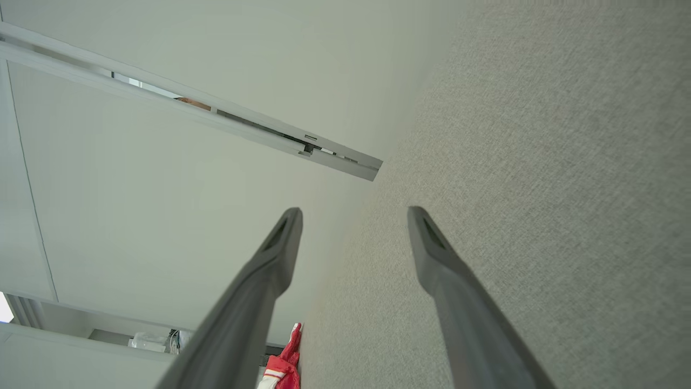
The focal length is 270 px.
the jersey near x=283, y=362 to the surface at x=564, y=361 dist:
0.568 m
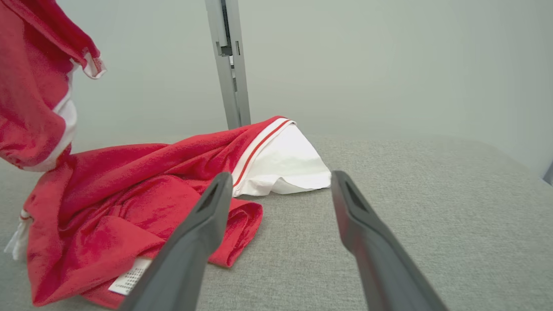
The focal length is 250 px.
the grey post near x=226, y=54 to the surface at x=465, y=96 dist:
0.652 m
